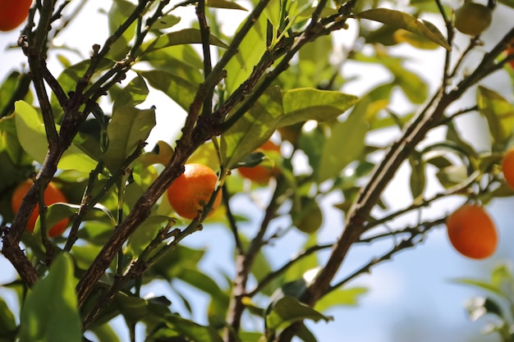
Give me the width of the yellow-orange fruit at <48, 200>, please. (in mm) Roughly is fine. Tell me briefly. Roughly 31 mm.
How far away from the viewer does the yellow-orange fruit at <48, 200> sit, in mm? Roughly is fine. Tell me briefly. About 658 mm.
